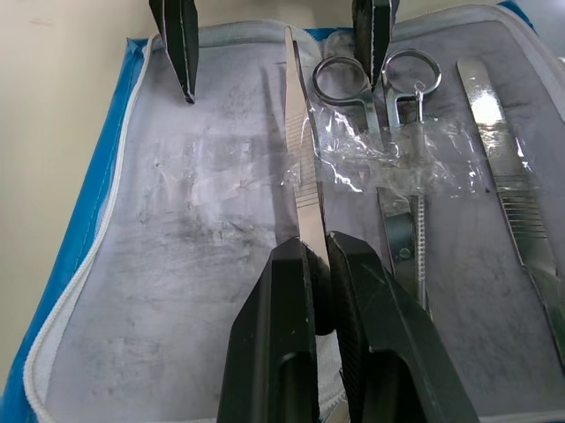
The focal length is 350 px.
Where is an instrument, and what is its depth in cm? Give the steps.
Location: (516, 197)
Endpoints: (504, 214), (537, 204)
Size in pixels = √((537 - 504)² + (214 - 204)²) = 34 px
Real size ≈ 1.0 cm
Depth = focal length · real size / size in pixels = 350 · 1.0 / 34 = 10.3 cm
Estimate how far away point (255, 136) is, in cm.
12.7
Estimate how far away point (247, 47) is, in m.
0.151
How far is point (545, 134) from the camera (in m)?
0.114
